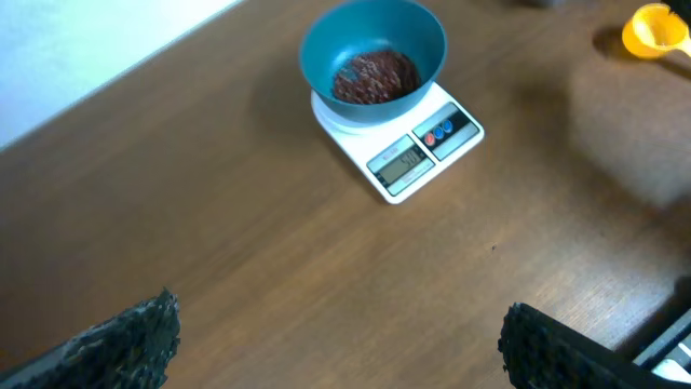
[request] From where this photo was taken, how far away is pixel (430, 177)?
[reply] Approximately 427 mm
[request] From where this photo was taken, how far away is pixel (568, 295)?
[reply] Approximately 367 mm
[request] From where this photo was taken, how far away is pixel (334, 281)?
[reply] Approximately 405 mm
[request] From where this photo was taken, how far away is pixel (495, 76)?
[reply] Approximately 483 mm
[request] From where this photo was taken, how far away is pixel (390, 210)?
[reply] Approximately 429 mm
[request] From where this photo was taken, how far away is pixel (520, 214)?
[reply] Approximately 406 mm
